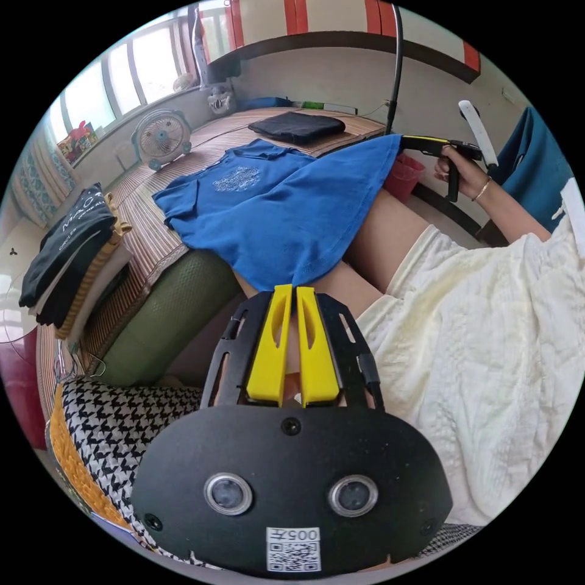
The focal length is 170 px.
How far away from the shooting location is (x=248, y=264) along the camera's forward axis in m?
0.26

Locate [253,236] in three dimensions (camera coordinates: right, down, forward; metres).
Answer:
(-0.071, -0.100, 0.270)

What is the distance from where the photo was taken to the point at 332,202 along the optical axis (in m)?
0.28

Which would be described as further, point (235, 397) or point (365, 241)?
point (365, 241)

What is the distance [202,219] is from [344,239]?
1.067 ft

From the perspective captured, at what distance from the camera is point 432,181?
95.7 centimetres

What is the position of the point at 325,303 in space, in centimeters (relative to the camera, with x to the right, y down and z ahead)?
(1.8, 0.4, 10.7)

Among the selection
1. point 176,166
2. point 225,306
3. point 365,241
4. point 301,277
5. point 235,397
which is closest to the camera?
point 235,397

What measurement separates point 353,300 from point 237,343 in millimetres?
192

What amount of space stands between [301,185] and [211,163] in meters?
0.50

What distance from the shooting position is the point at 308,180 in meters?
0.28

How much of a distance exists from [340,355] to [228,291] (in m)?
0.39

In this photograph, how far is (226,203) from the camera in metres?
0.37

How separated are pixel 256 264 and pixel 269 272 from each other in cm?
2.6

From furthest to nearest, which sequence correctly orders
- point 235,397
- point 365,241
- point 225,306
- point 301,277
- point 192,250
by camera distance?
point 225,306
point 192,250
point 365,241
point 301,277
point 235,397

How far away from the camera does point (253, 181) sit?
0.41 metres

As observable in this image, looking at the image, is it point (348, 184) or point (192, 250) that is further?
point (192, 250)

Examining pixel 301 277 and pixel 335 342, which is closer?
pixel 335 342

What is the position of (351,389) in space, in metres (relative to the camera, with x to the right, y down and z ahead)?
(0.023, 0.039, 0.063)

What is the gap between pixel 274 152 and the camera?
1.524 feet

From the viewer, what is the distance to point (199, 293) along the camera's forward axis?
0.35 m

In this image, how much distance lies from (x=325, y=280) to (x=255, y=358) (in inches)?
7.53

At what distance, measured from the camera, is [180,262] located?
327 millimetres
